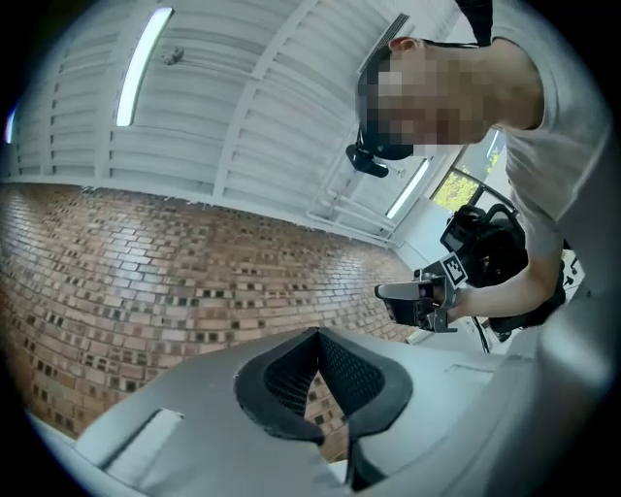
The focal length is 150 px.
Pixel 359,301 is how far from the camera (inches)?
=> 47.6
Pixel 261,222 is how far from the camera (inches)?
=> 57.2
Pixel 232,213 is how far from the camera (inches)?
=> 53.1
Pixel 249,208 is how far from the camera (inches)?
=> 59.6
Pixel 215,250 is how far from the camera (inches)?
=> 36.1
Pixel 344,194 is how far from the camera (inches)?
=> 85.1
